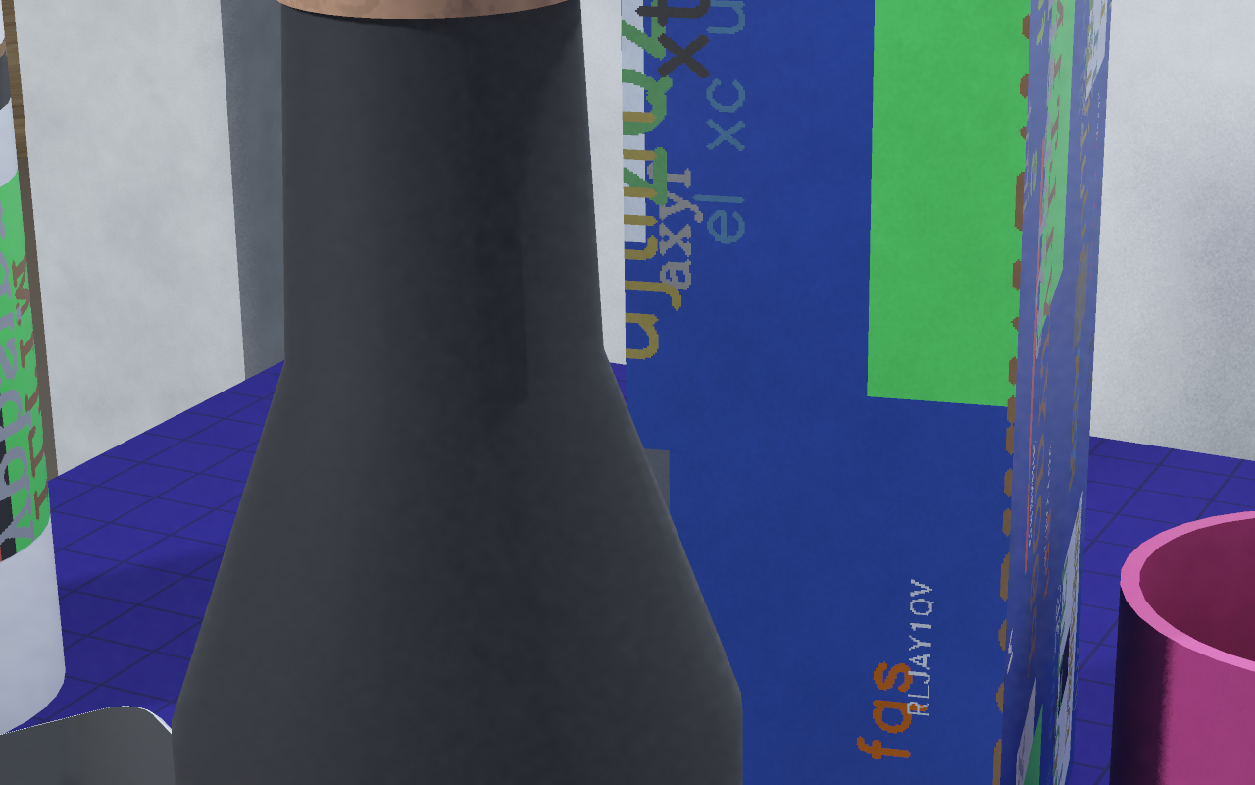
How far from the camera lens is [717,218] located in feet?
1.195

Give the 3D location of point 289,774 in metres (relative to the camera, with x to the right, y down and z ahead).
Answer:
(-0.032, 0.037, 0.244)

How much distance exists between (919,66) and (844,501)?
66 millimetres

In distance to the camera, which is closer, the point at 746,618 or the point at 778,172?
the point at 778,172

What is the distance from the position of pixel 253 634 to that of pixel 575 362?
4.1cm

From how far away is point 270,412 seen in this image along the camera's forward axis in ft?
0.836

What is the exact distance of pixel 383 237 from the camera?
0.236 m

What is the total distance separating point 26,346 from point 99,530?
127 mm

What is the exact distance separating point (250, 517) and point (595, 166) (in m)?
0.617

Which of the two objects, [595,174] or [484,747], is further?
[595,174]

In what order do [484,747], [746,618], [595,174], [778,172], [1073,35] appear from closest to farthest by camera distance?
[484,747], [778,172], [746,618], [1073,35], [595,174]

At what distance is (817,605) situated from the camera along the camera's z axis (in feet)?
1.248

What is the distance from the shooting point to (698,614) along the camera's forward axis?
0.261 m

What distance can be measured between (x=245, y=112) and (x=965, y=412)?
1.161m

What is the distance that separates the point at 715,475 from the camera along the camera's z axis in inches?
14.86

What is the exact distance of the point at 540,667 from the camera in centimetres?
24.2

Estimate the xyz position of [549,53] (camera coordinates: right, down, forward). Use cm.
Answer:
(-0.7, -3.1, 23.7)

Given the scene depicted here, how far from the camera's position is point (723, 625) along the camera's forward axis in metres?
0.385

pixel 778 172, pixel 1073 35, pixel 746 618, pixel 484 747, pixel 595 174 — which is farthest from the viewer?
pixel 595 174

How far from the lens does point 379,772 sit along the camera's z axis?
0.791ft

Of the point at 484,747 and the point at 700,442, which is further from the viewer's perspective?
the point at 700,442

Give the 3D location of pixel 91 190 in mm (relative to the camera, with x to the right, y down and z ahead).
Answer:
(-322, -121, 1529)
